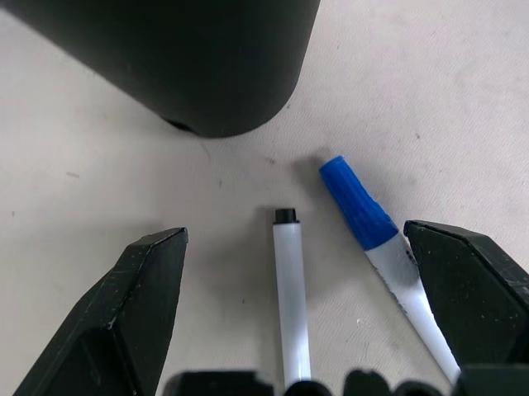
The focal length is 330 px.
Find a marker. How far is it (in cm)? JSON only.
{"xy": [386, 249], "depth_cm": 10.2}
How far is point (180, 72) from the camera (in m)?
0.07
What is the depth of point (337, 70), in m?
0.12
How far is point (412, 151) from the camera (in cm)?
11.8
